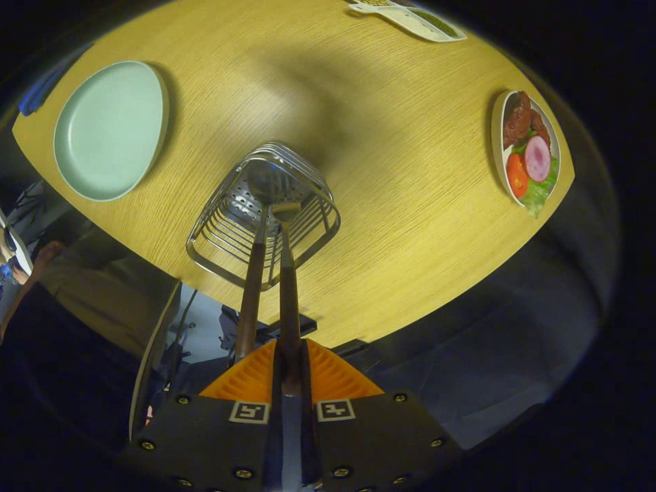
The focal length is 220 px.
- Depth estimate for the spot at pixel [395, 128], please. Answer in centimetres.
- 18.7 centimetres
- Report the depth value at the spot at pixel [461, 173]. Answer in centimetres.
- 22.0 centimetres
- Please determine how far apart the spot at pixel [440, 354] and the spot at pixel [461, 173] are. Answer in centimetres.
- 58.3 centimetres
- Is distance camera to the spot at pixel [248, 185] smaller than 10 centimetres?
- nope
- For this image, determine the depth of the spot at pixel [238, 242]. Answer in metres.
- 0.248 metres
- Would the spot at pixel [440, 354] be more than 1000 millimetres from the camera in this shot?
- nope
